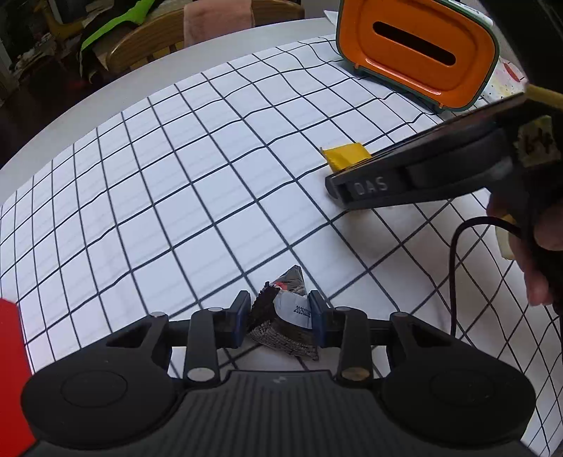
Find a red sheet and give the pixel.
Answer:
[11, 369]

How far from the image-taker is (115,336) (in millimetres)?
73

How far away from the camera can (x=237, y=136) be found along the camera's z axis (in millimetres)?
235

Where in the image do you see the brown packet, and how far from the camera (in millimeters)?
(285, 325), 131 millimeters

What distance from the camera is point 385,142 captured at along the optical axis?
235 mm

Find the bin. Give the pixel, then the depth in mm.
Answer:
(415, 53), 214 mm

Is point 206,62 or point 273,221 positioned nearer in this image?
point 273,221

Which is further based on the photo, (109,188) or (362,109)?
(362,109)

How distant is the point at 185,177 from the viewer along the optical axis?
0.707 ft

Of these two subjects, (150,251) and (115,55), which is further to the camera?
(115,55)

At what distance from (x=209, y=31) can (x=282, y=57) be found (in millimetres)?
284

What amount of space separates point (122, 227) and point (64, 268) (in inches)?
2.90

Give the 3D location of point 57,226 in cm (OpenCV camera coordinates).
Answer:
(-22.1, -0.8, 19.5)

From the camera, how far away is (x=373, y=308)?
17.0 centimetres

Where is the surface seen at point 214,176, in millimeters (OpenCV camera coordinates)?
(-54, -50, 216)

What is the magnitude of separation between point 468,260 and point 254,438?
0.22 metres

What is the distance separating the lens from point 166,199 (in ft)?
0.68

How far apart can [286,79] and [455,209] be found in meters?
0.23

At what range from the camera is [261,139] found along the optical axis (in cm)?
23.3

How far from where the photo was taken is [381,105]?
0.852 feet
